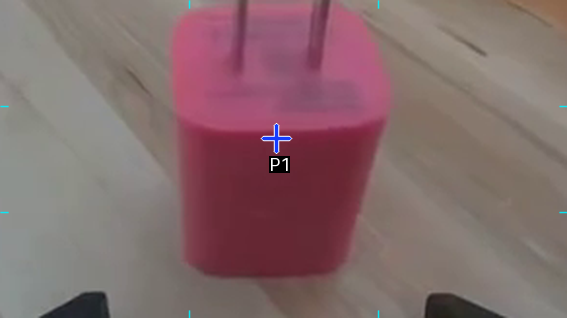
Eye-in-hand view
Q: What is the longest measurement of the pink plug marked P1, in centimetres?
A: 4.7 cm or so.
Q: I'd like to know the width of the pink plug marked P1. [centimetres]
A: Somewhere near 3.0 cm.
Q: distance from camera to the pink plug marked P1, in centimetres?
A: Somewhere near 9.0 cm.
